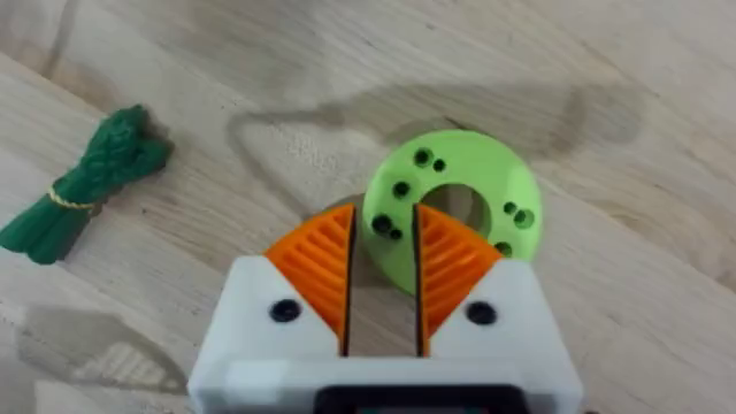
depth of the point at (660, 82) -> Depth: 21.5 centimetres.
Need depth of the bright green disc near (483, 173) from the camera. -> Maybe 20.4 centimetres.
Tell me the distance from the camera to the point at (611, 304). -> 23.1 centimetres.
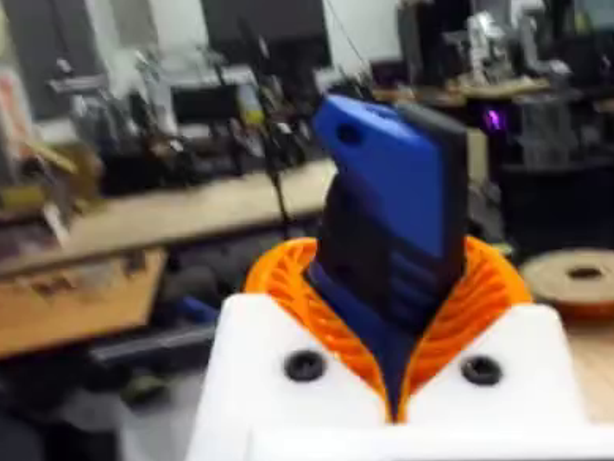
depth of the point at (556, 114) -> Depth: 362.5 centimetres.
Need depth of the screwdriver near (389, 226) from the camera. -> Maybe 16.1 centimetres.
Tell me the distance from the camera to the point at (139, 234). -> 247.2 centimetres.
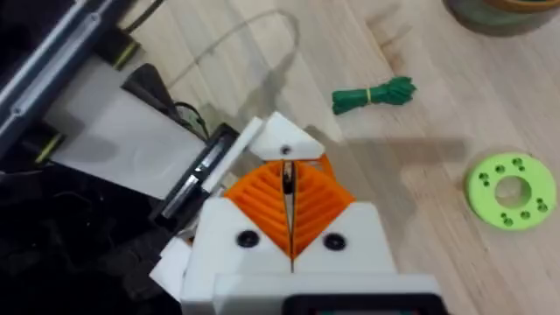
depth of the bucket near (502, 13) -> Depth: 31.8 centimetres.
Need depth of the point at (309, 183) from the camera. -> Maybe 17.6 centimetres.
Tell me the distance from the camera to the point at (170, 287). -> 25.8 centimetres.
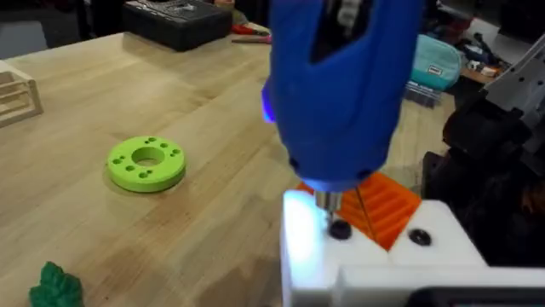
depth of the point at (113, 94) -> Depth: 50.6 centimetres.
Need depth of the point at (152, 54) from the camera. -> Maybe 65.8 centimetres.
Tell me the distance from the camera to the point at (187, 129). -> 47.4 centimetres.
